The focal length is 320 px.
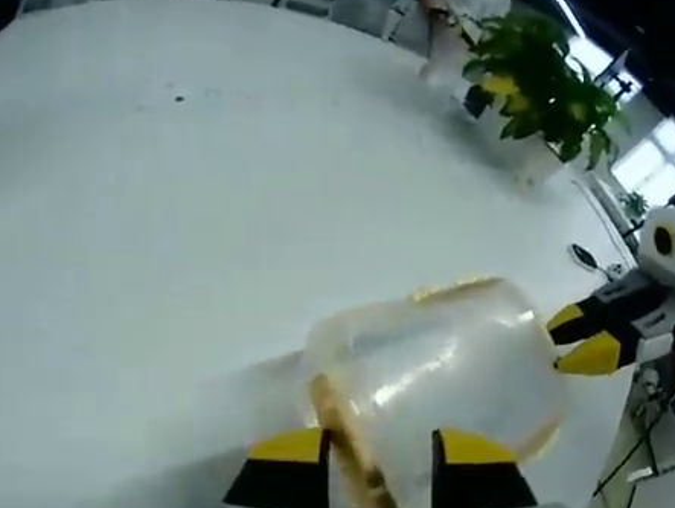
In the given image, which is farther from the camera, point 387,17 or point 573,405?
point 387,17

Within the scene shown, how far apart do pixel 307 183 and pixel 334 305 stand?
0.403ft

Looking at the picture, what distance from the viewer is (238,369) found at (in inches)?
6.77

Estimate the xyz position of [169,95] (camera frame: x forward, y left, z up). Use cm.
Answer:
(29.2, 19.2, 17.7)

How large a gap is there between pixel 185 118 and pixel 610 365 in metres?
0.41

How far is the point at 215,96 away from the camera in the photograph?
12.56 inches

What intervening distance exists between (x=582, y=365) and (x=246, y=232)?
253 mm

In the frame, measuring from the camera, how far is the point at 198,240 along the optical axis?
0.693ft

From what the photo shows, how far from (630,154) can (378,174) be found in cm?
584.2

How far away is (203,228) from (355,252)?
0.404ft

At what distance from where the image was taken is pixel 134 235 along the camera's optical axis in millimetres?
191

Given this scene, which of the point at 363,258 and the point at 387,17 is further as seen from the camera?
the point at 387,17

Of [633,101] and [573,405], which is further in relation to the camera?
[633,101]

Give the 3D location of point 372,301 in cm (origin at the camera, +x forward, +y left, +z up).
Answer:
(24.2, -2.6, -3.6)

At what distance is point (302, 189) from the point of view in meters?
0.28

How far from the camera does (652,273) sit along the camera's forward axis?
17.6 centimetres

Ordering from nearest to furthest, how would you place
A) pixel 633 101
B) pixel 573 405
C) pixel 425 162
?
pixel 573 405, pixel 425 162, pixel 633 101

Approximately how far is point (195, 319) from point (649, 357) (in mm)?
305

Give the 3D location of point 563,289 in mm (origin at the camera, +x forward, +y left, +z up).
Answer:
(412, -350, -49)

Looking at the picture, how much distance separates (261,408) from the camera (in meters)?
0.16

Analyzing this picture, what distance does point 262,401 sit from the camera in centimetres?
16.6

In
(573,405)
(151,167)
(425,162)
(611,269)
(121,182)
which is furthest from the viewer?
(611,269)

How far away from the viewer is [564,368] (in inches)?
6.45
